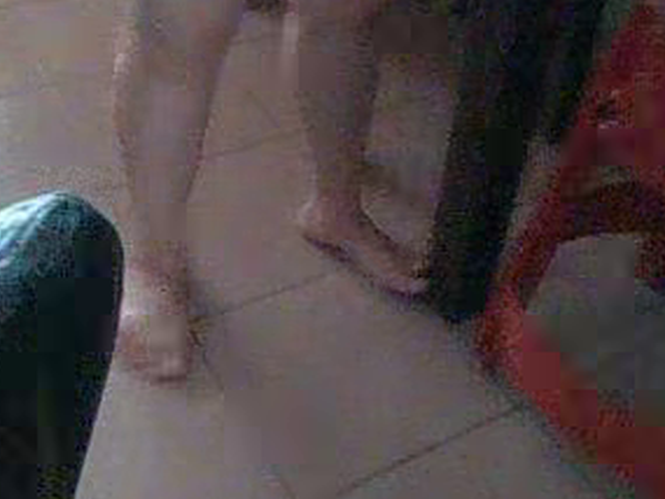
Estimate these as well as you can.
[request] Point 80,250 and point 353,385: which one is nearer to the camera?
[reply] point 80,250
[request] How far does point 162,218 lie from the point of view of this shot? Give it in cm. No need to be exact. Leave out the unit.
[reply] 97
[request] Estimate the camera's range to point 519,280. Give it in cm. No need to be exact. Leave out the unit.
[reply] 92
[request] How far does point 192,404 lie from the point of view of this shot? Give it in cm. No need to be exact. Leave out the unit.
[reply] 97
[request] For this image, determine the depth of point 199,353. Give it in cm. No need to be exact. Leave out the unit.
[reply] 102
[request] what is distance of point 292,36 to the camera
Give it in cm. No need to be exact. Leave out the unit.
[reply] 95
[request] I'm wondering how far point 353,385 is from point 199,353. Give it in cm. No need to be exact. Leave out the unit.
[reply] 17
